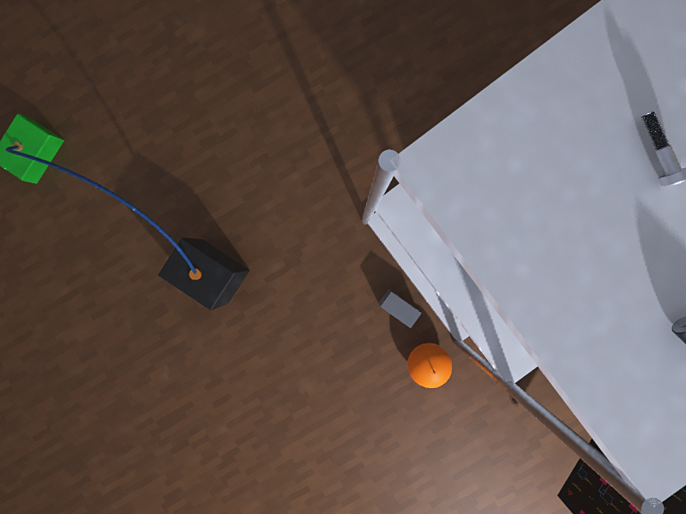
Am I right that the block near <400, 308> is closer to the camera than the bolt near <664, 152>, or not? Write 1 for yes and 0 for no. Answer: 0
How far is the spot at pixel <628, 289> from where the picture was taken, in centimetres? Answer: 24.1
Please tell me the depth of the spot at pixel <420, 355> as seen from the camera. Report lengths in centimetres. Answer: 64.8
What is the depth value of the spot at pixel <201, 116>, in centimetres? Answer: 70.7
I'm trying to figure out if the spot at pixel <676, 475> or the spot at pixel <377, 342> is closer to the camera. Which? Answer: spot at pixel <676, 475>
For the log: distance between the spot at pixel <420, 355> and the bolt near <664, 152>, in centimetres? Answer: 47.6
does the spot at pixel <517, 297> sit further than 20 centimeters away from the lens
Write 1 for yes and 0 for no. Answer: 1
